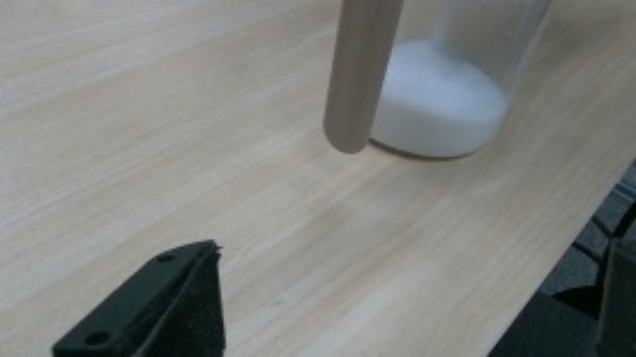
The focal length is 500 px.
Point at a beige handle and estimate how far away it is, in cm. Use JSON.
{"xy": [372, 42], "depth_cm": 14.4}
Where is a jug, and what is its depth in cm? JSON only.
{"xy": [438, 28], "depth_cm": 16.7}
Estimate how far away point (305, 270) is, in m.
0.17
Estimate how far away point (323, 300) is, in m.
0.16
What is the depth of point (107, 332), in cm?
6.4
